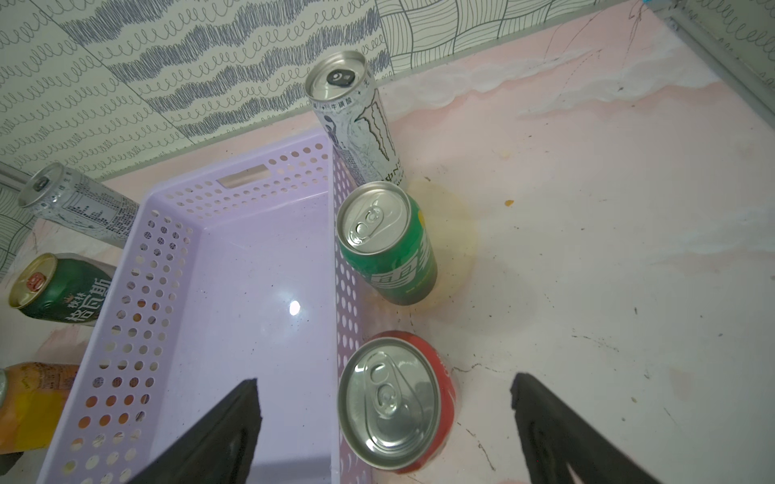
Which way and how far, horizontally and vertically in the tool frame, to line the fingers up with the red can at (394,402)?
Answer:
0.4 centimetres to the right, 4.2 centimetres down.
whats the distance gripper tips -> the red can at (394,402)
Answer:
About 4.9 centimetres.
